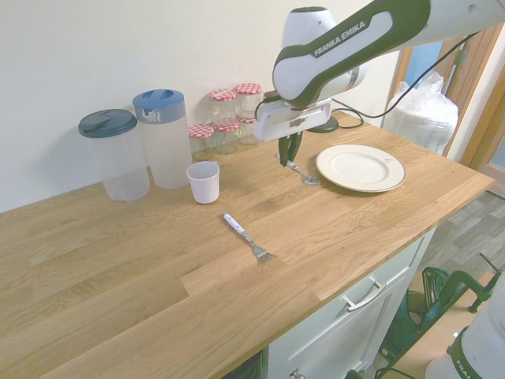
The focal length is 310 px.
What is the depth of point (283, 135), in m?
0.700
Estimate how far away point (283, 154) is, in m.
0.761
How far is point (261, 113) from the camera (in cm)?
64.4
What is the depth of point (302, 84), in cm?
48.1
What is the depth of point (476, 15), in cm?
33.8
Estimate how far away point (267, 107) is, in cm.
64.4
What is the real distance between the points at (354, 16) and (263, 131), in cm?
30.2
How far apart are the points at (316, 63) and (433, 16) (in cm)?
15.3
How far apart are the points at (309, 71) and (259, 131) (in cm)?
21.5
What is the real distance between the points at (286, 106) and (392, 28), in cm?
30.3
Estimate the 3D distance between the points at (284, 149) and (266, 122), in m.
0.117
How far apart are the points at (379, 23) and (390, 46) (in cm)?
3.1
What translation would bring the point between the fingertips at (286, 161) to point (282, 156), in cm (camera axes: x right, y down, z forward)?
-1.2, -1.0, -1.8
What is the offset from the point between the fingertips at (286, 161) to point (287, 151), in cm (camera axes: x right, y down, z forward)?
-0.2, -2.0, -3.9
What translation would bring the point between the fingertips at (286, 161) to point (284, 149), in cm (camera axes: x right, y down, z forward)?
-1.1, -2.5, -4.4
